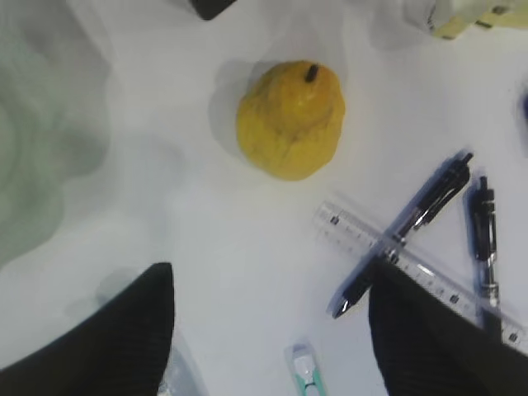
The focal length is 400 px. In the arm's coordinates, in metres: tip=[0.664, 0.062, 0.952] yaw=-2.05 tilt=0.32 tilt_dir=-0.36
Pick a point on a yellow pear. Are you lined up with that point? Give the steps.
Yellow pear: at (290, 115)
Where the gripper would land: (277, 217)
Gap right in the picture ≈ 0.007 m
Gap up in the picture ≈ 0.063 m
Picture right, in the arm's axes = (cos(yaw), sin(yaw)) = (cos(-2.05), sin(-2.05)) = (-0.461, -0.887)
Picture up, in the arm's axes = (-sin(yaw), cos(yaw)) = (0.887, -0.461)
Move = gap right × picture right + gap up × picture up = 0.007 × (-0.461, -0.887) + 0.063 × (0.887, -0.461) = (0.053, -0.035) m
Goal = tip + move = (0.664, 0.062) + (0.053, -0.035) = (0.717, 0.027) m
Distance to move = √(0.053² + (-0.035)²) = 0.064 m
Lined up (within 0.02 m)? 0.064 ≥ 0.02, so no
